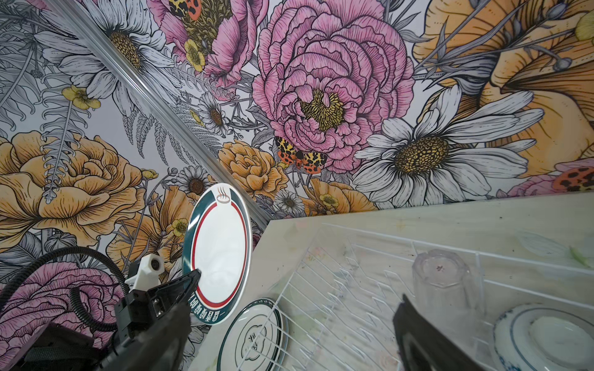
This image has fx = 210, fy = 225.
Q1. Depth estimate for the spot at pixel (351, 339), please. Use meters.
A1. roughly 0.402 m

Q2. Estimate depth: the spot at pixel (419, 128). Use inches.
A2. roughly 15.9 in

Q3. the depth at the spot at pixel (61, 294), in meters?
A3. roughly 0.486 m

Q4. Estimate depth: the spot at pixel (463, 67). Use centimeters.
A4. roughly 31.8 cm

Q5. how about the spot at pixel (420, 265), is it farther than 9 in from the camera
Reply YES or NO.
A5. YES

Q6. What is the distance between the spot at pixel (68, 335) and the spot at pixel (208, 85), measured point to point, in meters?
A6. roughly 0.538 m

